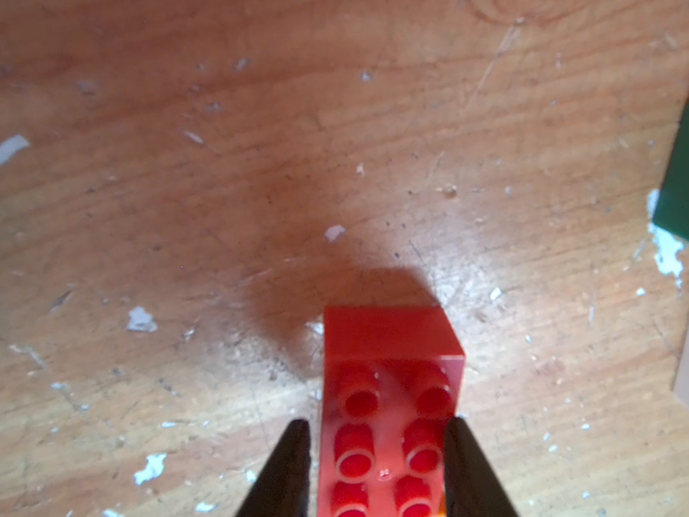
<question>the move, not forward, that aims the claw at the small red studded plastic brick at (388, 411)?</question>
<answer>The planar move that aligns the end effector with the small red studded plastic brick at (388, 411) is 0.00 meters to the right and 0.01 meters up.</answer>
